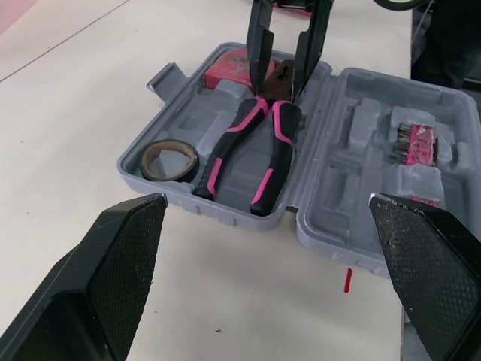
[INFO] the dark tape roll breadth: 4.3 centimeters
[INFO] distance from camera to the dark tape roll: 22.6 centimeters
